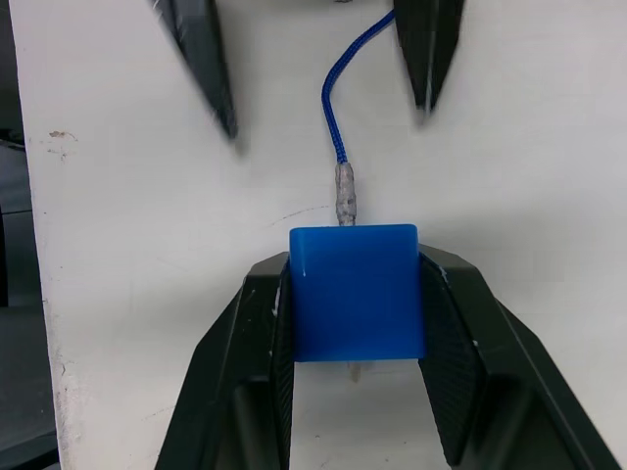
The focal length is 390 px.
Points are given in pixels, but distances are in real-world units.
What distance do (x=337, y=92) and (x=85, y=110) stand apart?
0.08 m

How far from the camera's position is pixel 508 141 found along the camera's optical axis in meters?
0.12

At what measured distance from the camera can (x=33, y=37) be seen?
0.12 meters

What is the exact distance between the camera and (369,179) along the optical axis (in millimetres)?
114

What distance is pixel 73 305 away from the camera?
10.5 cm

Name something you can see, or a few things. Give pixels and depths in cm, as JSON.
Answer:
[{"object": "blue block", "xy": [358, 290], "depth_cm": 8.2}]

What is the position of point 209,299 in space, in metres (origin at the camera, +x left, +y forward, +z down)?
(0.029, 0.107, 0.019)

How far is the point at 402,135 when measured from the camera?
0.12 m

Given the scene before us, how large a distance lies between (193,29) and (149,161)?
3.9cm

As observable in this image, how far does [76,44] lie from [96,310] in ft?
0.27

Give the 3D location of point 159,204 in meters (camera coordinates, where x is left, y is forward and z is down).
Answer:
(0.045, 0.111, -0.008)

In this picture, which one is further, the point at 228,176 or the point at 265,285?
the point at 228,176

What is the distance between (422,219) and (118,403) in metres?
0.10

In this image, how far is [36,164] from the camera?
0.11 m

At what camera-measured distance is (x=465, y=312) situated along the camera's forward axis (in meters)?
0.07

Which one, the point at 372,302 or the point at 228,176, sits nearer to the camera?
the point at 372,302

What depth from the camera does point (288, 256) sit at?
9.1 centimetres
